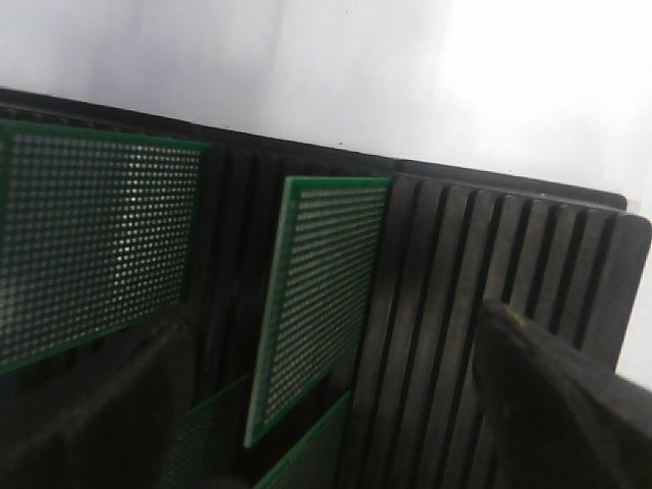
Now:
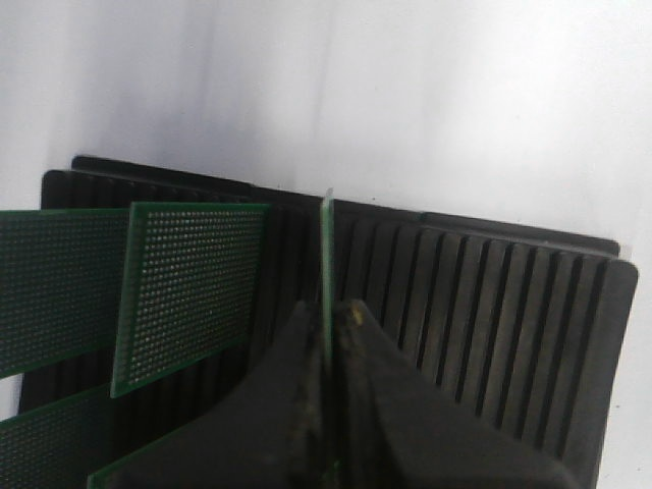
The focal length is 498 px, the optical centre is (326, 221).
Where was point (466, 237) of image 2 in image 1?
[448, 187]
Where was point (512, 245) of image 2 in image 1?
[504, 196]
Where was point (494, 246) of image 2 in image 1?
[482, 197]
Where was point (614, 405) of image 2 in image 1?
hidden
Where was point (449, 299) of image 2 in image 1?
[427, 260]
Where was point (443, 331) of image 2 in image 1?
[419, 299]
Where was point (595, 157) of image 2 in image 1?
[602, 95]
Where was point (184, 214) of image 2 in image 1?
[75, 142]
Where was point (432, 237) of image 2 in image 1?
[407, 187]
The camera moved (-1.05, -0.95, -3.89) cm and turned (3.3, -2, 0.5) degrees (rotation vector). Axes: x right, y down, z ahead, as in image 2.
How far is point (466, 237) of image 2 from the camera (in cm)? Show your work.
Same point in image 1: (448, 187)
Lens distortion: small
Without the rotation = (448, 187) rotated by (-3.3, 2, -0.5) degrees = (466, 214)
Shift in y = 214 - 237 = -23 px
Pixels from centre = 214 - 221 = -7 px
Depth = (focal length · move down - pixels from centre · move ahead) / shift = (498 · (-0.95) - (-7) · (-3.89)) / (-23) = (-473.1 - 27.23) / (-23) = -500.33 / (-23) = 21.8 cm
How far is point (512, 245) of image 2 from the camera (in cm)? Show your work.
Same point in image 1: (504, 196)
Lens distortion: small
Without the rotation = (504, 196) rotated by (-3.3, 2, -0.5) degrees = (524, 223)
Shift in y = 223 - 245 = -22 px
Pixels from centre = 223 - 221 = 2 px
Depth = (focal length · move down - pixels from centre · move ahead) / shift = (498 · (-0.95) - 2 · (-3.89)) / (-22) = (-473.1 - (-7.78)) / (-22) = -465.32 / (-22) = 21.2 cm
